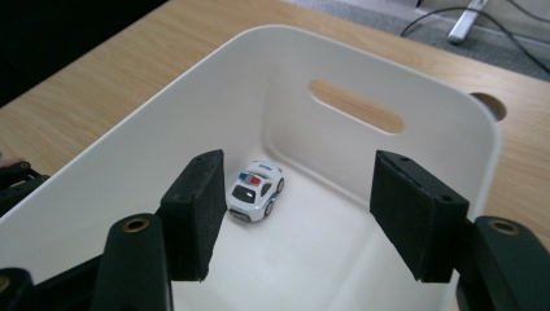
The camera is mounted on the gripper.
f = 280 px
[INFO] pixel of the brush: brush not found
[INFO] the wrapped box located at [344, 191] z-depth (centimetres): wrapped box not visible
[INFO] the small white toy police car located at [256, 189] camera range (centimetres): 25.9
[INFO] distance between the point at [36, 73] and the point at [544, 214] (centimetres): 130.6
